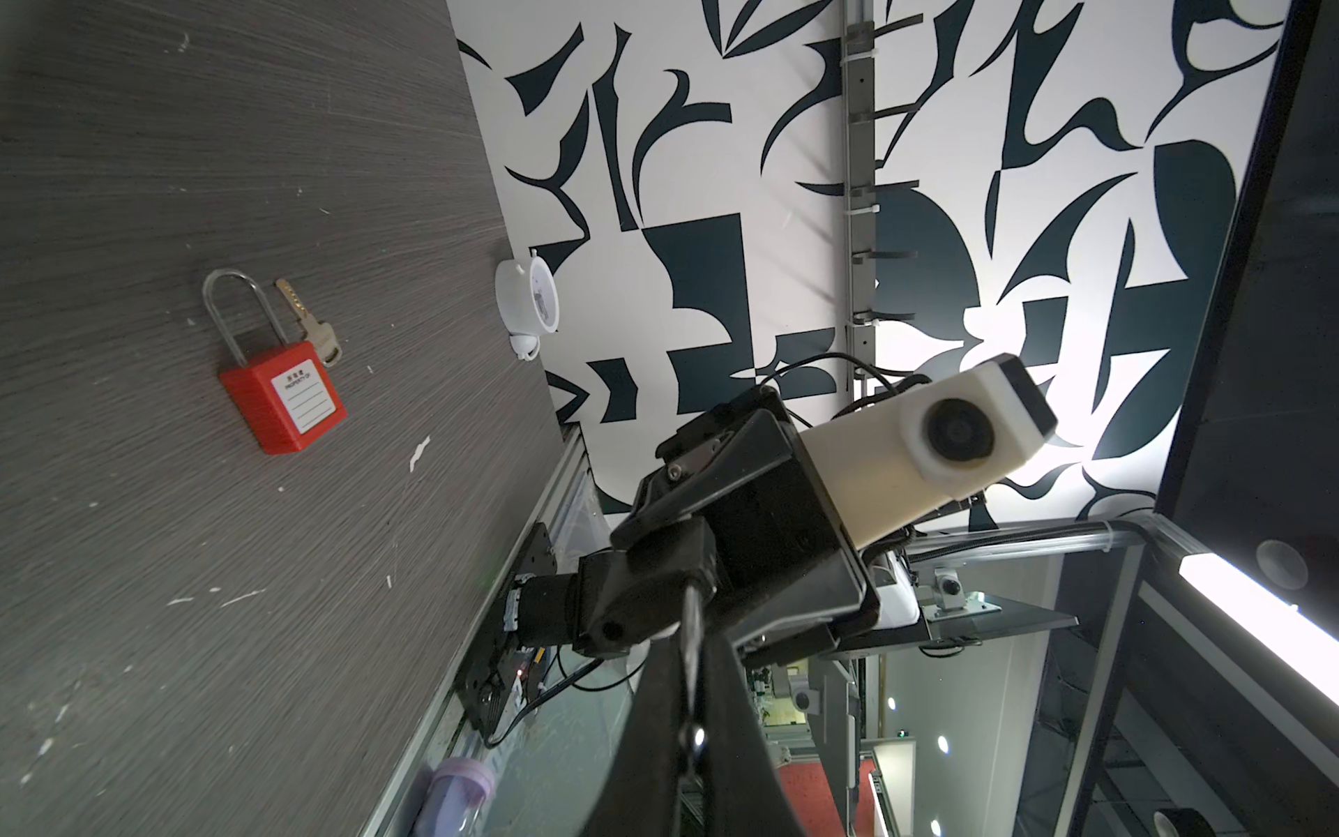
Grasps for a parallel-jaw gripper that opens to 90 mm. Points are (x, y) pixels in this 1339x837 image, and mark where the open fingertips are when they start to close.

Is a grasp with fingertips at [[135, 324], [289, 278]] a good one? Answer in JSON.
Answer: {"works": false, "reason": "slips"}

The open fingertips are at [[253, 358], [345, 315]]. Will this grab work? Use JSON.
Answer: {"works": false, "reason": "finger_hits_object"}

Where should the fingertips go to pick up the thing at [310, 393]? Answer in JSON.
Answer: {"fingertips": [[280, 469], [282, 299]]}

